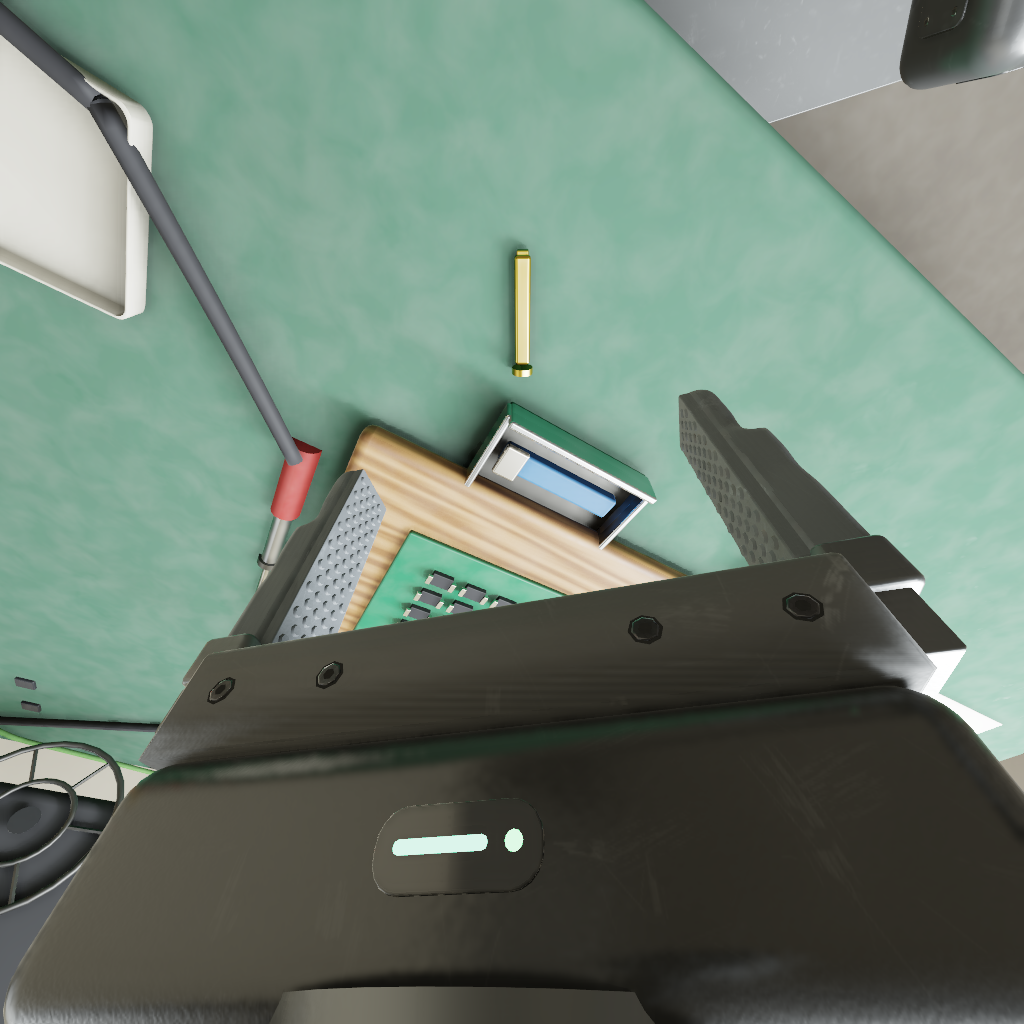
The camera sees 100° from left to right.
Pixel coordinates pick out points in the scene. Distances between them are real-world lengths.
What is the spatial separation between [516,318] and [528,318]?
11 millimetres

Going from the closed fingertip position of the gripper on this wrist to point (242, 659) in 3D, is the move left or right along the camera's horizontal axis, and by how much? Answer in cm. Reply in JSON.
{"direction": "left", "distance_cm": 5.1}

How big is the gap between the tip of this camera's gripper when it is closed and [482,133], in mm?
305

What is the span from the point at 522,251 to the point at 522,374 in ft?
0.326

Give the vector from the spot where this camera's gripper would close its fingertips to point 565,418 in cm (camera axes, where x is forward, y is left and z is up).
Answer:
(30.0, -5.5, 7.9)

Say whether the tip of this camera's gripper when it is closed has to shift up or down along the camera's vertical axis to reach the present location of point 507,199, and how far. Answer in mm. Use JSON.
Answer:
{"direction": "up", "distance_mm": 227}

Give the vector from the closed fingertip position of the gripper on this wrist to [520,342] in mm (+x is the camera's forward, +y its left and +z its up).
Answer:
(240, -6, 136)

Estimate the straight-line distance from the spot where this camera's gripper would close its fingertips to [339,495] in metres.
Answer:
0.062

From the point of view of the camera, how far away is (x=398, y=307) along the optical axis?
389 mm

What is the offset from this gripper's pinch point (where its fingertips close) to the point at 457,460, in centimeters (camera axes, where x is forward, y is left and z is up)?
(33.4, 6.4, 3.9)

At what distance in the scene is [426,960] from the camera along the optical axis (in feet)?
0.131

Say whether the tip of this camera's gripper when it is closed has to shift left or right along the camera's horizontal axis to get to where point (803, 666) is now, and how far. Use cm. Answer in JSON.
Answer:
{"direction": "right", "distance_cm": 3.3}

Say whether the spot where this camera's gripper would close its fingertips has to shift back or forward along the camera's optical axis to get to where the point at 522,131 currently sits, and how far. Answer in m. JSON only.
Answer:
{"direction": "forward", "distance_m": 0.160}

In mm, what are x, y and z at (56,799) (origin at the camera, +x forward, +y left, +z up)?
(709, 754, -476)

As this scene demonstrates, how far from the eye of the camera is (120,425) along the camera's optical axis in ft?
1.530

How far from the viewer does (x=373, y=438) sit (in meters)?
0.432

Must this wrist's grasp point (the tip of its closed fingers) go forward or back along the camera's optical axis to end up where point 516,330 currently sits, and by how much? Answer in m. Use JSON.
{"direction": "forward", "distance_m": 0.234}

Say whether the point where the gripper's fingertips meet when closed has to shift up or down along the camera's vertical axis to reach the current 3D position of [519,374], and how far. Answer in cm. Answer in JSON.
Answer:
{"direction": "up", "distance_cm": 11.1}

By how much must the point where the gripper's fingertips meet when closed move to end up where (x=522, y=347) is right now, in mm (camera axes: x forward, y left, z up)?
(242, -8, 132)

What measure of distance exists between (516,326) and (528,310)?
0.017 metres
